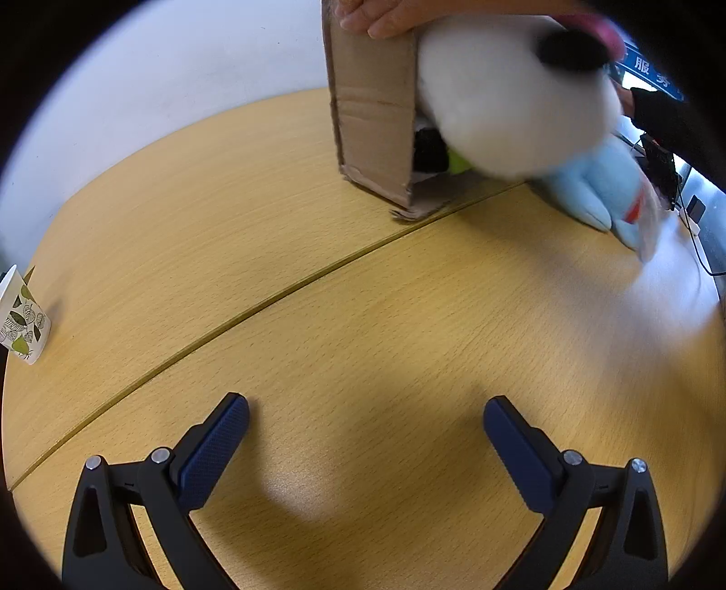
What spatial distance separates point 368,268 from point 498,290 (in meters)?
0.089

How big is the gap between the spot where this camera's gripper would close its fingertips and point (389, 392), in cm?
1.3

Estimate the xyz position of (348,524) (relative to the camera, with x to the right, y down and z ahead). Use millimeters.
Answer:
(-6, 90, 96)

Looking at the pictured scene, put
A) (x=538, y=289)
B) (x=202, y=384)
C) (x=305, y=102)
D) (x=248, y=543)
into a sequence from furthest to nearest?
(x=305, y=102) > (x=538, y=289) > (x=202, y=384) > (x=248, y=543)

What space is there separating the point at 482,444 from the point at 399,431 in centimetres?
4.2

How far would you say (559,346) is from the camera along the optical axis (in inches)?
5.83

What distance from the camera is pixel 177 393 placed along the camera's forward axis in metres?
0.123

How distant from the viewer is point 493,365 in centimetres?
14.2

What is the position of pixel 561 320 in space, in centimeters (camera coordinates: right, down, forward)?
(13.8, 0.3, 15.9)

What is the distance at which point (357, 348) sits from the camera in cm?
14.6

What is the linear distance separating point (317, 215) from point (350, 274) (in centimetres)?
7.0

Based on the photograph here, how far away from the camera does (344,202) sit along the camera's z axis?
22.2 cm

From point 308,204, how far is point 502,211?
7.11 inches

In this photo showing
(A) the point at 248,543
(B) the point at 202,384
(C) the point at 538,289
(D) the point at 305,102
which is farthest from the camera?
(D) the point at 305,102

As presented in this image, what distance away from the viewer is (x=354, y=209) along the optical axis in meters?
0.216

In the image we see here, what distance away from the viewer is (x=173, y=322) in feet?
0.475

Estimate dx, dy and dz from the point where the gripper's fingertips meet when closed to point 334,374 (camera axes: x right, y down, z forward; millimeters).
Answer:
(-14, -6, 6)

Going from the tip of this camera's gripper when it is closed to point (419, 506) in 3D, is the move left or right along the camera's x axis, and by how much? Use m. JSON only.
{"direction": "right", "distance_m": 0.025}

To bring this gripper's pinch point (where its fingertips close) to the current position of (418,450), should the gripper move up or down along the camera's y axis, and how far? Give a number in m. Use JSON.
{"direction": "down", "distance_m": 0.027}

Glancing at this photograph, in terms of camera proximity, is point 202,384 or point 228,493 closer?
point 228,493

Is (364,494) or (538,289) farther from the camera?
(538,289)

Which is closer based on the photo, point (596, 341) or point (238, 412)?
point (238, 412)

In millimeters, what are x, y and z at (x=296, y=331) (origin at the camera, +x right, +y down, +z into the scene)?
(-36, 8, 149)

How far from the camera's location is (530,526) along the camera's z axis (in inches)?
3.54

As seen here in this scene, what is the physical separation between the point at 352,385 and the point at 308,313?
4.9 centimetres

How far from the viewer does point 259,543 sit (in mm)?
88

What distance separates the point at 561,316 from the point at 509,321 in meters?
0.048
